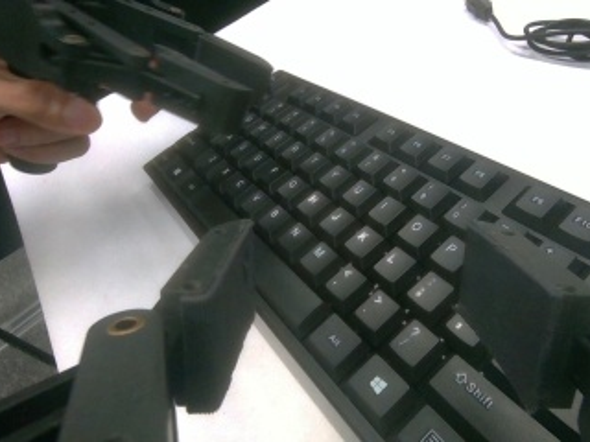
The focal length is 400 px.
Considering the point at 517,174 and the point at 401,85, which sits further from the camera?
the point at 401,85

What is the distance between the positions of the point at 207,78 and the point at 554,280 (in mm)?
148

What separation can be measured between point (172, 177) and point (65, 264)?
0.294 ft

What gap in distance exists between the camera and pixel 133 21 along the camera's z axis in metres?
0.208

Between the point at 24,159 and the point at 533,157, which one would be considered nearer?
the point at 533,157

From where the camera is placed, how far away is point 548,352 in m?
0.067

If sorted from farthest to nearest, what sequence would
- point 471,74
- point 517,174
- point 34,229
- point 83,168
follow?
point 83,168
point 34,229
point 471,74
point 517,174

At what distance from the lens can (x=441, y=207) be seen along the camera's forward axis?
0.175 m

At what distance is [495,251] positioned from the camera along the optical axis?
82 millimetres

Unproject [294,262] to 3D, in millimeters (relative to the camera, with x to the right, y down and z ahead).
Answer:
(0, 19, 187)

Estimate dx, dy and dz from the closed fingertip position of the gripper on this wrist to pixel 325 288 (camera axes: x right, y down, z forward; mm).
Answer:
(-3, 22, 57)

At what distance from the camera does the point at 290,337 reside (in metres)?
0.164

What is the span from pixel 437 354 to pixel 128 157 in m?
0.288

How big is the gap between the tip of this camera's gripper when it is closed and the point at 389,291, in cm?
5.7

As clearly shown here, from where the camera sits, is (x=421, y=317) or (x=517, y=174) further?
(x=517, y=174)

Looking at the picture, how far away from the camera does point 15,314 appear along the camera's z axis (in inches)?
48.59

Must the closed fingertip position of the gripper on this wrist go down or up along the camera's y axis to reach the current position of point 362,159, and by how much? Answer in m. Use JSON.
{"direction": "up", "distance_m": 0.040}

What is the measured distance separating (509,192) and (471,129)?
0.075 metres

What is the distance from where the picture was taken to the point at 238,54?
20.9 centimetres

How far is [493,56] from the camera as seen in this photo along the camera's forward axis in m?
0.272

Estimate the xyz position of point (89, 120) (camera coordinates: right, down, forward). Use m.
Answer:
(-0.106, -0.052, 0.215)

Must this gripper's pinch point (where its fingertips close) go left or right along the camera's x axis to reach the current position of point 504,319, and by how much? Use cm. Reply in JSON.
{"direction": "right", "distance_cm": 2.7}

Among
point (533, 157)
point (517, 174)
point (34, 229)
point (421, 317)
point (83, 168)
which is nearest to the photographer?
point (421, 317)

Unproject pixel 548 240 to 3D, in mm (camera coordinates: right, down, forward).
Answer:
(99, 8, 149)

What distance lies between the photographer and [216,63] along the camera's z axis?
0.214 m

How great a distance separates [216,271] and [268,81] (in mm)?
162

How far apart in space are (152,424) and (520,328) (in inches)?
2.58
